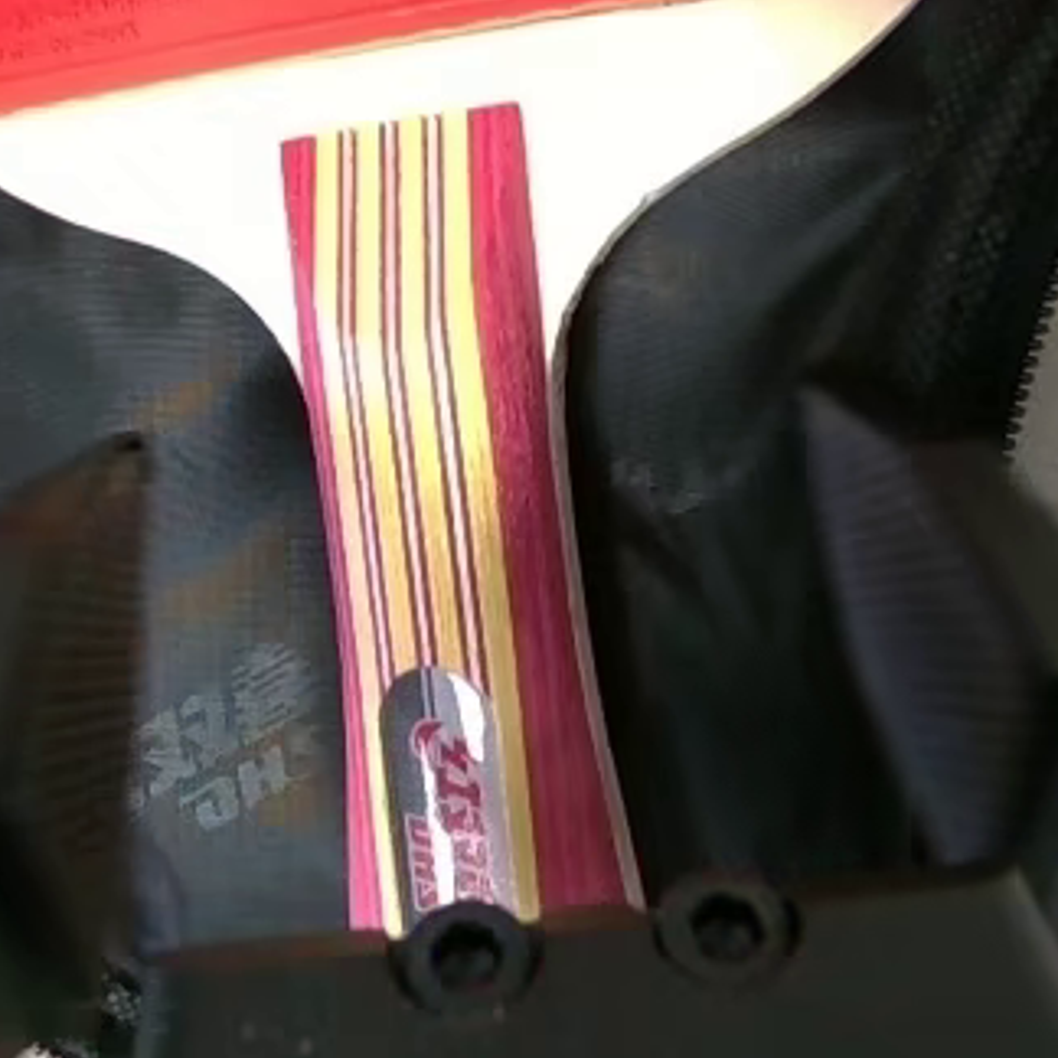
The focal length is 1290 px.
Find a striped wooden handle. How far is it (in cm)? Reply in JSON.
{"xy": [481, 788], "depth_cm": 13.1}
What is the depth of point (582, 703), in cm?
13.1
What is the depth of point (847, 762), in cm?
13.3
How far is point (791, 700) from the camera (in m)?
0.133
